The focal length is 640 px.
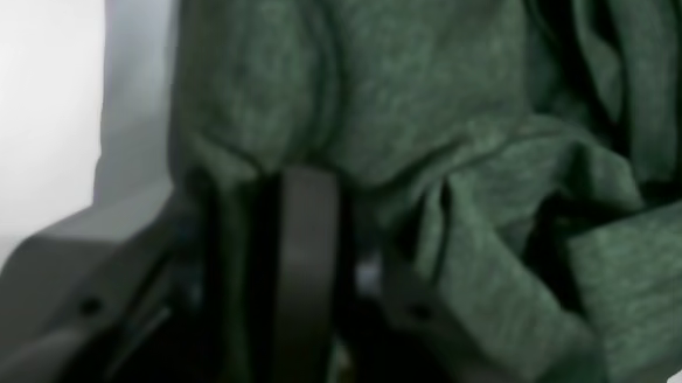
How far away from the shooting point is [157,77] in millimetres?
130

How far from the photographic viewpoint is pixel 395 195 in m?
0.127

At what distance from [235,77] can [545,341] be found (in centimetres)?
9.0

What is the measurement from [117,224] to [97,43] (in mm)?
35

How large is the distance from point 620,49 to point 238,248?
12.1cm

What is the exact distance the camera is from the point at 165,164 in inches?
5.20

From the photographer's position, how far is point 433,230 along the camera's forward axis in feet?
0.421

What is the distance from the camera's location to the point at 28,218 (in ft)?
0.372

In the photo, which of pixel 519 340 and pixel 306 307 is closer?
pixel 306 307

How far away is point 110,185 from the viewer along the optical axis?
0.124 meters

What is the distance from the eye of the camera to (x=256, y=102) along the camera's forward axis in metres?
0.110

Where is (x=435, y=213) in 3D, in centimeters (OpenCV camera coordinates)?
(1.8, 0.5, 12.9)

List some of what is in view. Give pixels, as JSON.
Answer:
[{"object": "T-shirt", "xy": [449, 55]}]

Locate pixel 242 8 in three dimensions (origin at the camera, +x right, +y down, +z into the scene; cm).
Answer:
(-1.7, -3.1, 10.9)

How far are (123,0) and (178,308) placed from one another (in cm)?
6.8

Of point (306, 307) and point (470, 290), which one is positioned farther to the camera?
point (470, 290)

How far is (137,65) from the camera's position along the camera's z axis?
12.7cm
